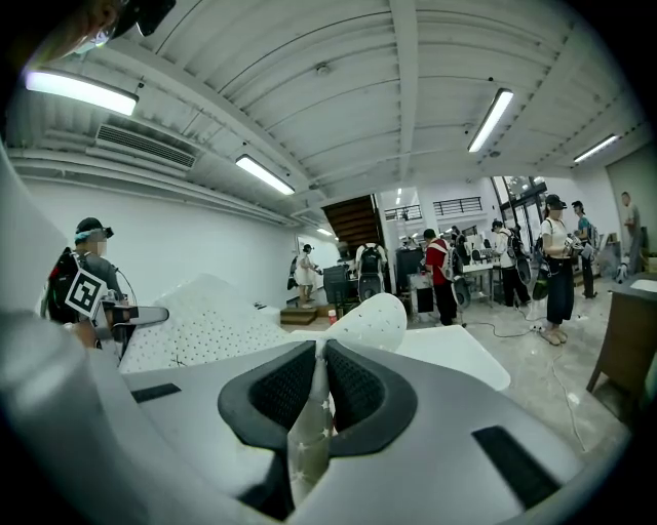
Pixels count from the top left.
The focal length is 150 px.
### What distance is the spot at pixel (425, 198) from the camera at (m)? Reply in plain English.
The camera is separated from the spot at pixel (425, 198) by 2.600 m.

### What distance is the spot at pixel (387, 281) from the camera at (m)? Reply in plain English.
The camera is separated from the spot at pixel (387, 281) by 3.045 m.

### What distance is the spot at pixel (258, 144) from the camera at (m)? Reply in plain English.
The camera is separated from the spot at pixel (258, 144) by 1.426 m.

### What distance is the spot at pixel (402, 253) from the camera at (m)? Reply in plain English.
The camera is separated from the spot at pixel (402, 253) by 2.955 m.

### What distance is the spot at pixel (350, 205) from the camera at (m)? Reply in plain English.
The camera is separated from the spot at pixel (350, 205) by 3.676 m.

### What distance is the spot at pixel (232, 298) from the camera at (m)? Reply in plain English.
The camera is separated from the spot at pixel (232, 298) by 0.317 m.

